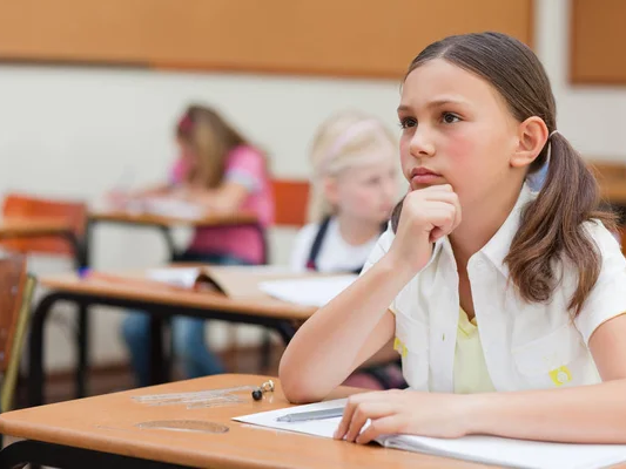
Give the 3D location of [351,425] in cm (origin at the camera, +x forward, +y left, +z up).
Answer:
(214, -4, -21)

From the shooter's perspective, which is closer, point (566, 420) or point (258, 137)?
point (566, 420)

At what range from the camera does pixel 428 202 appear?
246 centimetres

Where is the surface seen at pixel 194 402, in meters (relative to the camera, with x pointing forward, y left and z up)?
(2.52, 0.15, -0.22)

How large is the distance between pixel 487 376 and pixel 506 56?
0.44m

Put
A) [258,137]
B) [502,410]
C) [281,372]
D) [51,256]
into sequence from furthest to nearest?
[258,137]
[51,256]
[281,372]
[502,410]

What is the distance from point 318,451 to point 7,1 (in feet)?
20.2

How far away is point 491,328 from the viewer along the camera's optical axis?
2.63 m

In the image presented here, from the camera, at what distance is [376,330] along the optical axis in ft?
8.96

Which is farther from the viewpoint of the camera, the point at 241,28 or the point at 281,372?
the point at 241,28

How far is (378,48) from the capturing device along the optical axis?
10.3 meters

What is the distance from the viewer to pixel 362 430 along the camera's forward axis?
212 centimetres

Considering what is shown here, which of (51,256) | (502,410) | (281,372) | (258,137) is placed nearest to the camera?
(502,410)

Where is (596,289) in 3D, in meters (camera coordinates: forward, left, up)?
(2.48, -0.36, -0.07)

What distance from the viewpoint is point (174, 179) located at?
28.4ft

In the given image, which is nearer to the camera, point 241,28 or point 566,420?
point 566,420

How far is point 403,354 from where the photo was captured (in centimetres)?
279

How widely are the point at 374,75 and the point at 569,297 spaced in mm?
7834

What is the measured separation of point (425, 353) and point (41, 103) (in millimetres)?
5704

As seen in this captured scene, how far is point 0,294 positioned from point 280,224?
421cm

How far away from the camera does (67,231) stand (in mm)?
7340

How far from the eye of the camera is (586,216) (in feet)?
8.62

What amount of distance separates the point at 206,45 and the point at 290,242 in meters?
1.30
